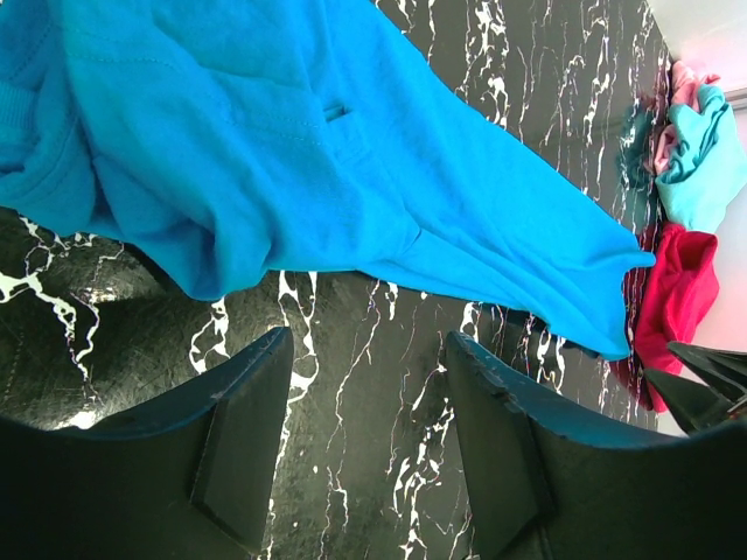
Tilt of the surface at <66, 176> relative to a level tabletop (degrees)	37 degrees
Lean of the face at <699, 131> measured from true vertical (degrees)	56 degrees
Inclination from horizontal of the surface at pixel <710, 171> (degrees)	19 degrees
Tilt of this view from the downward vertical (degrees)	44 degrees
